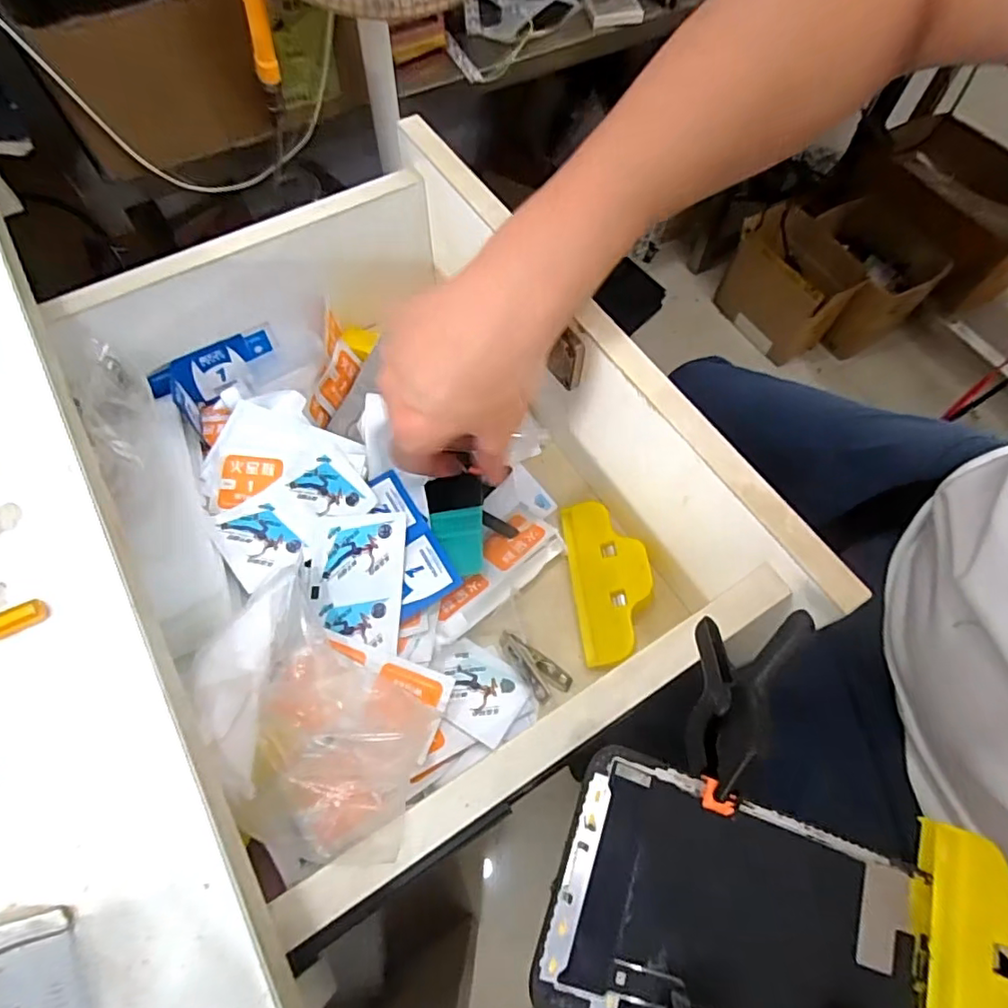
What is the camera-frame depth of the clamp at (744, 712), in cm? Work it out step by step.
Edges: (798, 611), (710, 811)
Real span across the view ≈ 7.2 cm
Span in the image = √((798 - 710)² + (811 - 611)²) = 219 px
Focal length ≈ 580 px
Distance from the camera = focal length × real span / span in the image = 580 × 7.2 / 219 = 19.1 cm
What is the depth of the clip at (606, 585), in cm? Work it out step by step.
Edges: (586, 500), (615, 666)
Real span across the view ≈ 10.1 cm
Span in the image = √((615 - 586)² + (666 - 500)²) = 169 px
Distance from the camera = focal length × real span / span in the image = 580 × 10.1 / 169 = 34.7 cm
